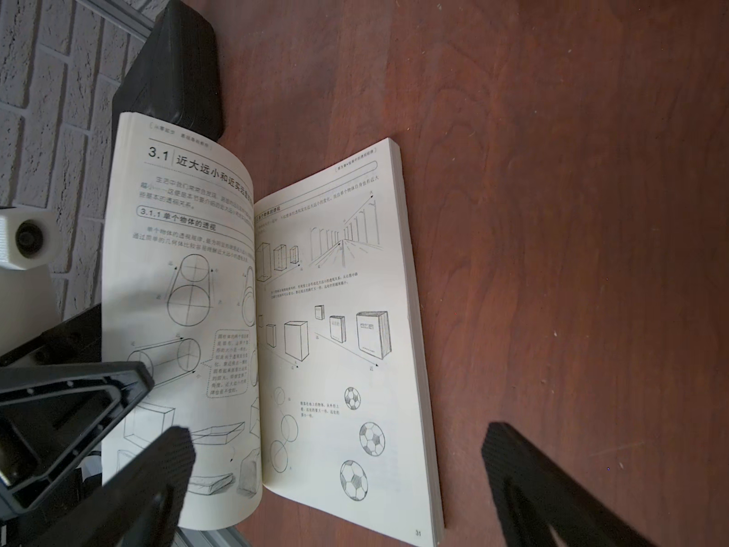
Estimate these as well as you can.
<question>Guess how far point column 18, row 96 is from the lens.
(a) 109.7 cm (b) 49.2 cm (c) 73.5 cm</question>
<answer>(b) 49.2 cm</answer>
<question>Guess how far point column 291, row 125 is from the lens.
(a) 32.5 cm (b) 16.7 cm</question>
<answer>(a) 32.5 cm</answer>
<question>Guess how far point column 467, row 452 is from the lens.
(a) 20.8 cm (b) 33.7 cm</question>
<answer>(a) 20.8 cm</answer>
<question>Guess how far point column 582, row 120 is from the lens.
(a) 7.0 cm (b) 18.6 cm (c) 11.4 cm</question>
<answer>(b) 18.6 cm</answer>
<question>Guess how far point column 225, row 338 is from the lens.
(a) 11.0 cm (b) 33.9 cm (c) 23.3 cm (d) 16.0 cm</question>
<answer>(c) 23.3 cm</answer>
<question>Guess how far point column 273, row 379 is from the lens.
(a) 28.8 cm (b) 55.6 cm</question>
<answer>(a) 28.8 cm</answer>
